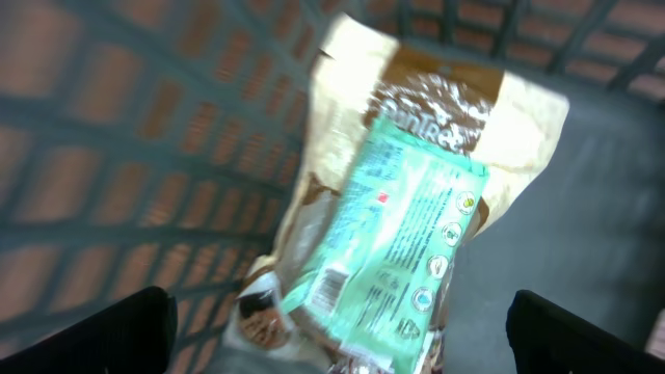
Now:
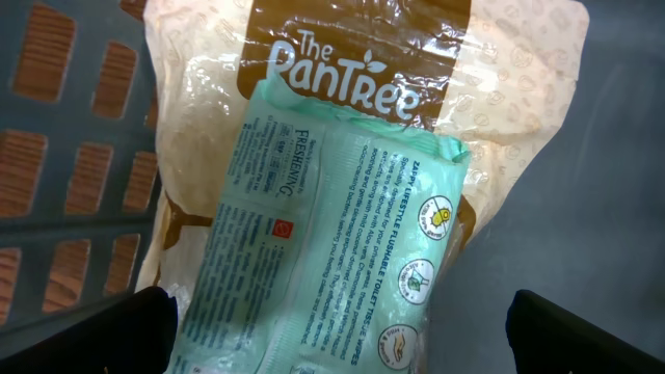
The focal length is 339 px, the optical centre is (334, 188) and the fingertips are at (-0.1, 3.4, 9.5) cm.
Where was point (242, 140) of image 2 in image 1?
[365, 149]
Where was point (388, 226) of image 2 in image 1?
[439, 204]
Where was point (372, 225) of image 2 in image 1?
[431, 202]
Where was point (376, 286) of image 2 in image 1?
[429, 234]
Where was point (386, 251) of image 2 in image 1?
[436, 216]
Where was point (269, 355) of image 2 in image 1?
[366, 263]
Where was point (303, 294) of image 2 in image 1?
[388, 234]
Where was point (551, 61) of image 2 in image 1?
[543, 128]
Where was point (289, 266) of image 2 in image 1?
[383, 217]
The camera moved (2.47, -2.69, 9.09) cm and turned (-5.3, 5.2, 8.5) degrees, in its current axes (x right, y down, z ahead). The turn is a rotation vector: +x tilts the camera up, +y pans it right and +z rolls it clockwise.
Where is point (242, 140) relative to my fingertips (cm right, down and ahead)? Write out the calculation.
In image 1: (365, 149)
Lens distortion: small
Corrected for the turn = (365, 149) rotated by (5.3, -5.2, -8.5) degrees = (326, 115)
Parallax in x = 326 - 242 = 84 px
Pixels from centre = 326 - 334 = -8 px
Depth = (focal length · move right - pixels from centre · move ahead) / parallax = (339 · 2.47 - (-8) · 9.09) / 84 = (837.33 - (-72.72)) / 84 = 910.05 / 84 = 10.8 cm
Right of the camera = (x - centre x) · depth / focal length = (242 - 334) · 10.8 / 339 = -2.9 cm
Down from the camera = (y - centre y) · depth / focal length = (140 - 188) · 10.8 / 339 = -1.5 cm
Offset = (right, down, depth) - fingertips = (-2.9, -1.5, 10.8) - (-0.1, 3.4, 9.5) = (-2.8, -4.9, 1.3) cm
If I closed now, would that point be between the fingertips? no
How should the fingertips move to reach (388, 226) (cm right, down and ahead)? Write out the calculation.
In image 1: (439, 204)
Lens distortion: small
Corrected for the turn = (439, 204) rotated by (5.3, -5.2, -8.5) degrees = (405, 160)
Parallax in y = 160 - 226 = -66 px
Pixels from centre = 160 - 188 = -28 px
Depth = (focal length · move down - pixels from centre · move ahead) / parallax = (339 · (-2.69) - (-28) · 9.09) / (-66) = (-911.91 - (-254.52)) / (-66) = -657.39 / (-66) = 10.0 cm
Right of the camera = (x - centre x) · depth / focal length = (388 - 334) · 10.0 / 339 = 1.6 cm
Down from the camera = (y - centre y) · depth / focal length = (226 - 188) · 10.0 / 339 = 1.1 cm
Offset = (right, down, depth) - fingertips = (1.6, 1.1, 10.0) - (-0.1, 3.4, 9.5) = (1.7, -2.3, 0.5) cm
If I closed now, would that point be between the fingertips? no
